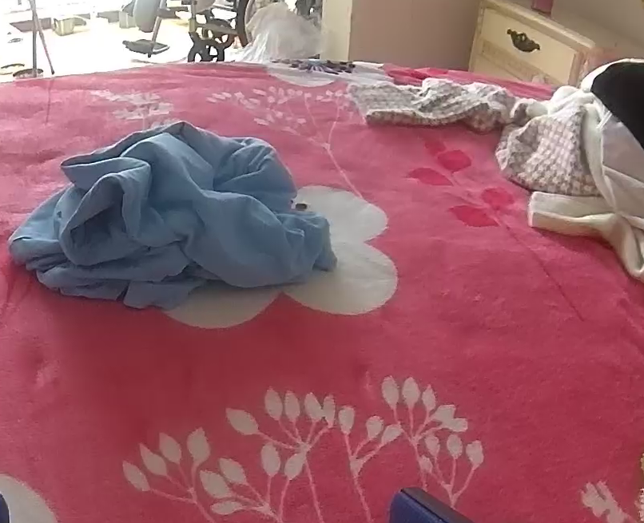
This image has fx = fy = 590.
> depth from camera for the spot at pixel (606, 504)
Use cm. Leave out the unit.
29.9
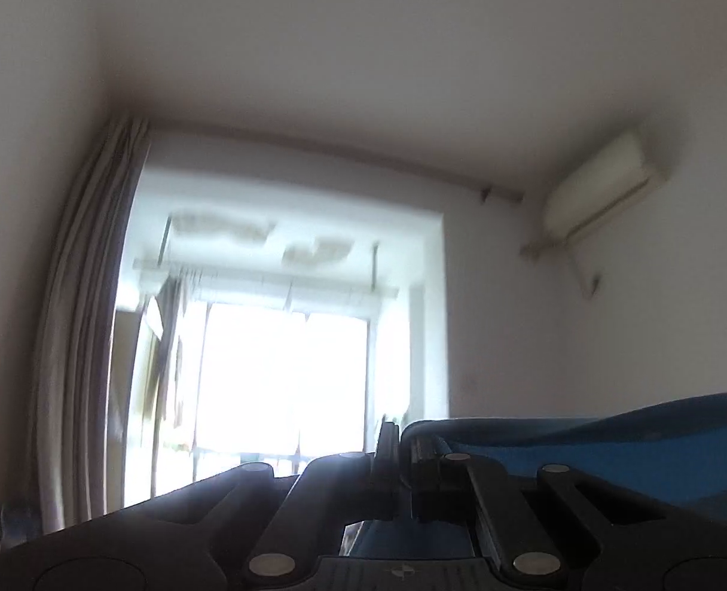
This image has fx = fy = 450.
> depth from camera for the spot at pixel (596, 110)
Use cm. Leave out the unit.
186.3
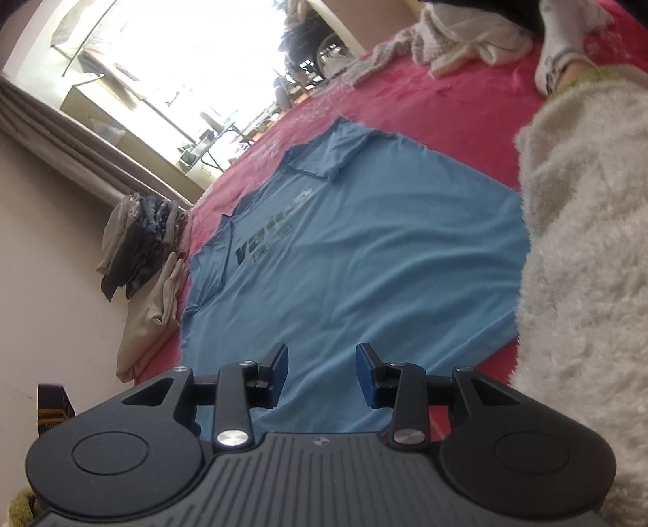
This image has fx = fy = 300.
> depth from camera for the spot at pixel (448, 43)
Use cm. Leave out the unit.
38.9
